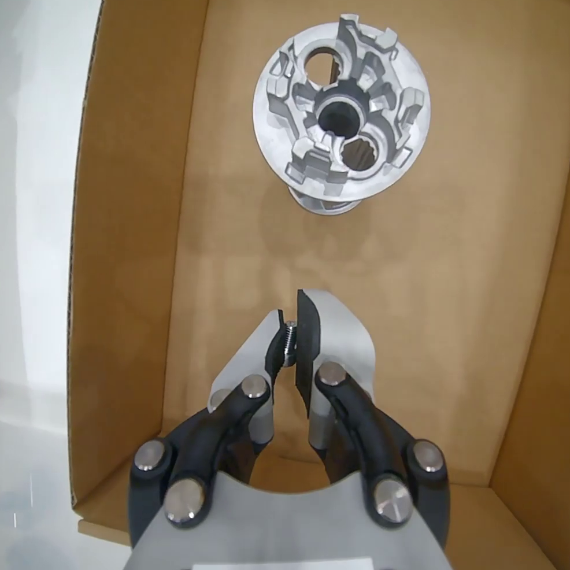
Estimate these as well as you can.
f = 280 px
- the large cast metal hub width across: 0.06 m
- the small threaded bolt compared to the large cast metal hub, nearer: The large cast metal hub
